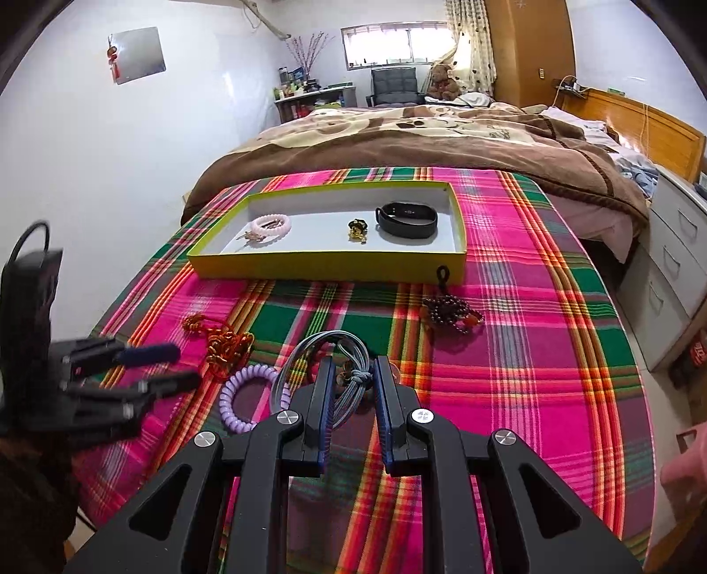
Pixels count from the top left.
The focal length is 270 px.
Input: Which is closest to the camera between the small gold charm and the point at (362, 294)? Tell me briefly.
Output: The point at (362, 294), by the look of it.
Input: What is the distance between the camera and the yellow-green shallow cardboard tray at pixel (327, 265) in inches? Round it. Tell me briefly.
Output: About 9 inches.
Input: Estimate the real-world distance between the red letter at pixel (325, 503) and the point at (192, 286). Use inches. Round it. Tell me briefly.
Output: I don't see the red letter anywhere in the frame.
